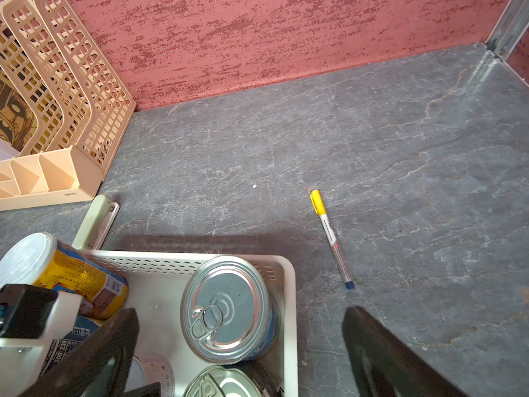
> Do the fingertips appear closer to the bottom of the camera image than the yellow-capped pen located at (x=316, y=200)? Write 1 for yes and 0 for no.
1
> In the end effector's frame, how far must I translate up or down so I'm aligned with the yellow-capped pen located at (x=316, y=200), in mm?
Down by 75 mm
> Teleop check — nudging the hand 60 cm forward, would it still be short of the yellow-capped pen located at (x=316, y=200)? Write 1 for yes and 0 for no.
0
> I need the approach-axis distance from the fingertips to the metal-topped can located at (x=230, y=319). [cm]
7.1 cm
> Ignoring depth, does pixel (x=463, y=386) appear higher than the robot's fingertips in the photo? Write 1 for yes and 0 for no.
0
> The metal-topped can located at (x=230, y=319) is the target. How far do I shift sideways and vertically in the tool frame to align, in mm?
Left by 6 mm / down by 95 mm
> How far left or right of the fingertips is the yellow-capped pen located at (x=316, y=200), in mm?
Right by 122 mm
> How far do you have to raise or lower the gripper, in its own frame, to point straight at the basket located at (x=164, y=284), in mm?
Down by 184 mm
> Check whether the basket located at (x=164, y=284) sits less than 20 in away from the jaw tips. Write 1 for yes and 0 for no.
1
